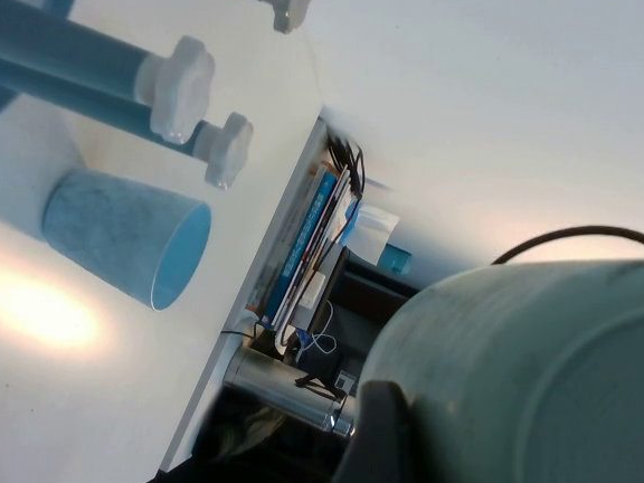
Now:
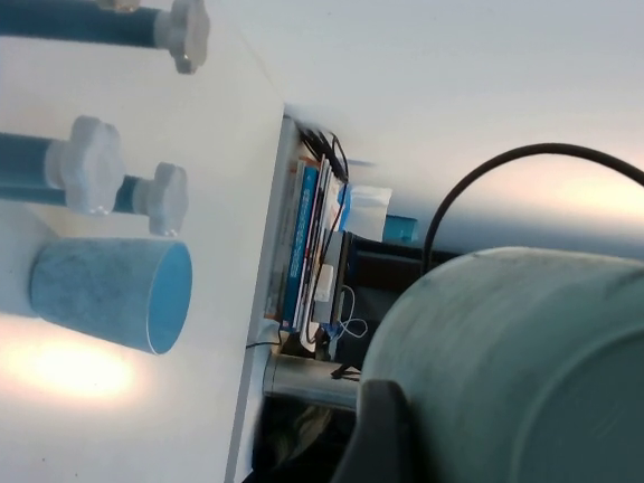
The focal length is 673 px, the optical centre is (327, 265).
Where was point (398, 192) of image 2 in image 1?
[404, 223]
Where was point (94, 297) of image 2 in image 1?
[109, 235]
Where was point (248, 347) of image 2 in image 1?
[223, 332]
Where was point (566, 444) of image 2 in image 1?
moved
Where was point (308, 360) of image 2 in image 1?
[275, 361]
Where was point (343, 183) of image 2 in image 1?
[356, 199]
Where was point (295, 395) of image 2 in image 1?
[254, 392]
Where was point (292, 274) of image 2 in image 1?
[284, 273]
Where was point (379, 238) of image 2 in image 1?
[375, 261]
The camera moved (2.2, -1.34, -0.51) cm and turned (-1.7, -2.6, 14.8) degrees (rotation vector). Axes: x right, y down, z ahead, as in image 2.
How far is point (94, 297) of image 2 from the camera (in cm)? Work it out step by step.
Match in image 1: (109, 235)
Lens distortion: small
With the camera's turn undone = (109, 235) rotated by (1.7, 2.6, -14.8) degrees = (139, 268)
Shift in x = 139 − 94 = 45 px
Pixels from centre = 139 − 327 = -188 px
Depth = (focal length × move right − pixels from centre × move ahead) ÷ shift = (673 × 2.2 − (-188) × (-0.51)) ÷ 45 = (1480.6 − 95.88) ÷ 45 = 1384.72 ÷ 45 = 30.8 cm
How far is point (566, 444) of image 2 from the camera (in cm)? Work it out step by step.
Match in image 1: it moved, so can't triangulate
Estimated depth ≈ 8.0 cm
